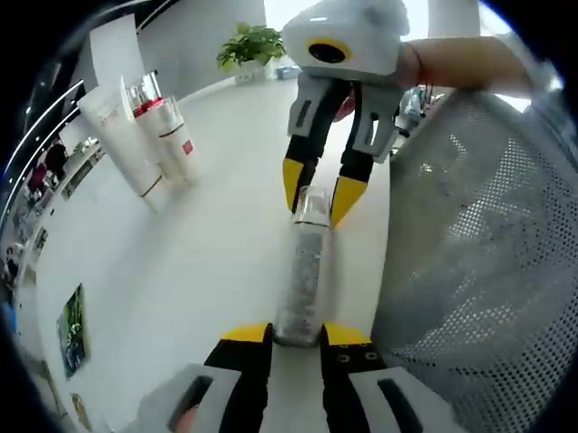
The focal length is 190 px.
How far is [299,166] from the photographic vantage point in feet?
0.519

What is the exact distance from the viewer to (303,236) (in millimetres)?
132

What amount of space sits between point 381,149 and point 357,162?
0.022 m

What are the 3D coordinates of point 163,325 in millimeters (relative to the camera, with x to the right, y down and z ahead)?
(-110, 89, 119)

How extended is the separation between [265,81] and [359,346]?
0.947m

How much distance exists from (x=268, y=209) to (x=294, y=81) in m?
0.710

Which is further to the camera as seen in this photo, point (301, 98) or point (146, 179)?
point (146, 179)

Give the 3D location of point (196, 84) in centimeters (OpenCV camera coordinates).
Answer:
(-129.9, -187.9, 198.0)

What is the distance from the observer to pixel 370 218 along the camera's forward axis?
0.170 meters

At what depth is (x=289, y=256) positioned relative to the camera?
0.419ft

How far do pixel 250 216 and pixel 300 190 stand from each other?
0.056m

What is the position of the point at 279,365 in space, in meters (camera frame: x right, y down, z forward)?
(-0.007, 0.098, 0.100)

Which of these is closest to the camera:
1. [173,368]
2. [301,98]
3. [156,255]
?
[173,368]

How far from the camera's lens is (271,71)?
2.443ft

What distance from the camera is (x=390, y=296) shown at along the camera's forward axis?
0.124 metres

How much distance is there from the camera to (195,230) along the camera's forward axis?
18.1 cm

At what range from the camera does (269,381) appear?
0.302ft

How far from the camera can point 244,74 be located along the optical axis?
0.746 m

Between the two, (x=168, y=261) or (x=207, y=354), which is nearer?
(x=207, y=354)

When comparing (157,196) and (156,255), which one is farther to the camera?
(157,196)

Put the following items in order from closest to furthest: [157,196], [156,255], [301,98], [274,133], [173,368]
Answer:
[173,368] → [301,98] → [156,255] → [157,196] → [274,133]

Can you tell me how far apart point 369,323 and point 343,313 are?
0.81 inches

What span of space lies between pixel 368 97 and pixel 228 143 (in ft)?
0.796
